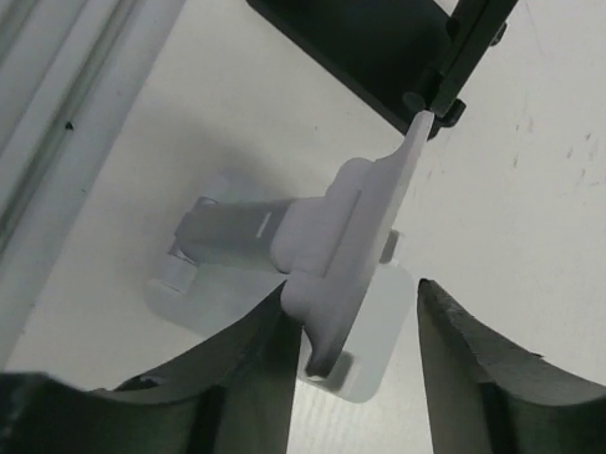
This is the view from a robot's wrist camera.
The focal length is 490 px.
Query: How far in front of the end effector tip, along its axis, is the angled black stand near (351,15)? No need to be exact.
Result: Around 6 inches.
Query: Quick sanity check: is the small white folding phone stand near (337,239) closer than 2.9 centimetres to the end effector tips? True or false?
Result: False.
